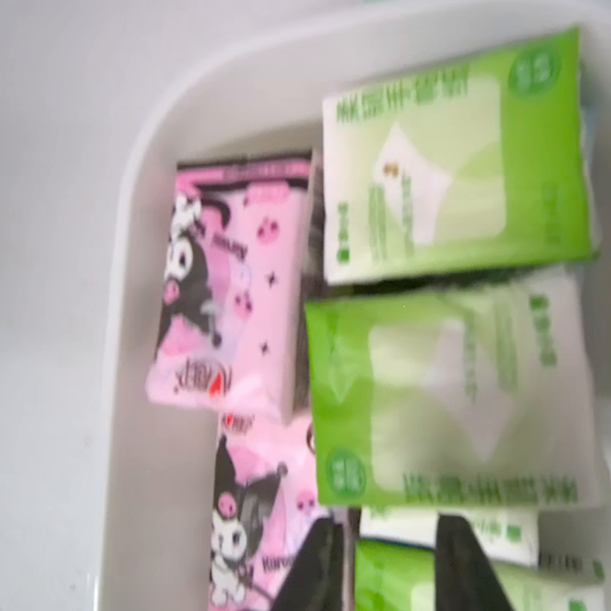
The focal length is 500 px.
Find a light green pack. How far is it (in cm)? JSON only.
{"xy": [456, 177], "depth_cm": 12.4}
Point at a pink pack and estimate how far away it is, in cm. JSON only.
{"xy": [225, 354], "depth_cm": 14.0}
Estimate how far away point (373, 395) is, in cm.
12.4
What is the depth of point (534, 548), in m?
0.136
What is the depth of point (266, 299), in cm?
13.6
